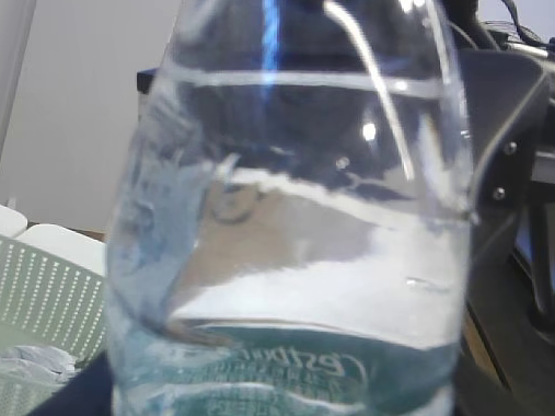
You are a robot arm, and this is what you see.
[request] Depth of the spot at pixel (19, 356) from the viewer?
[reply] 17.9 inches
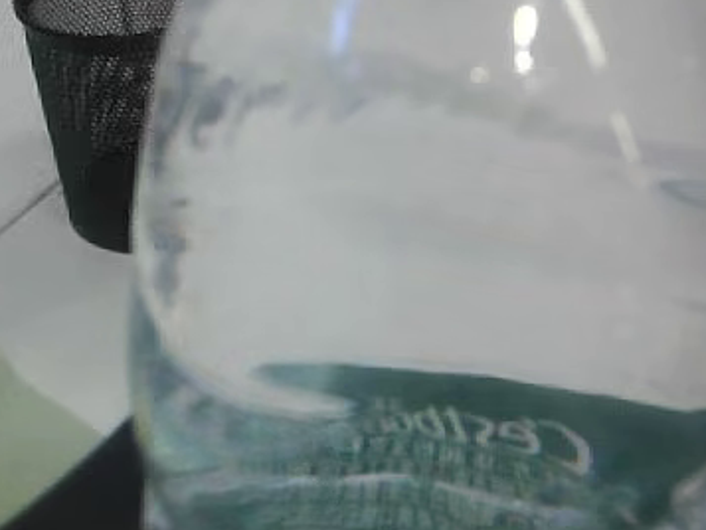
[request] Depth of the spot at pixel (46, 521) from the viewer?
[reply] 3.3 inches
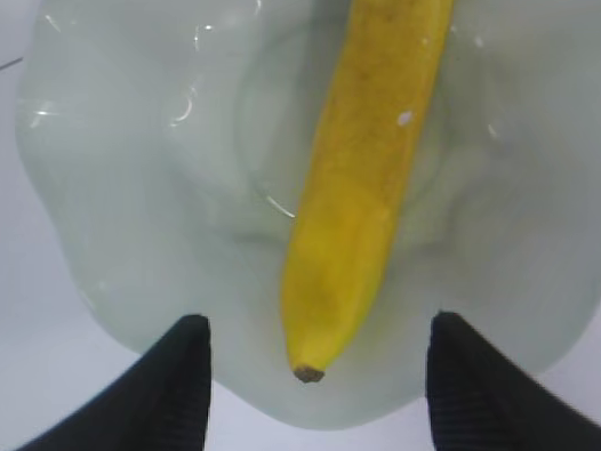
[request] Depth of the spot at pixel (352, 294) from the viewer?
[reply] 6.8 inches
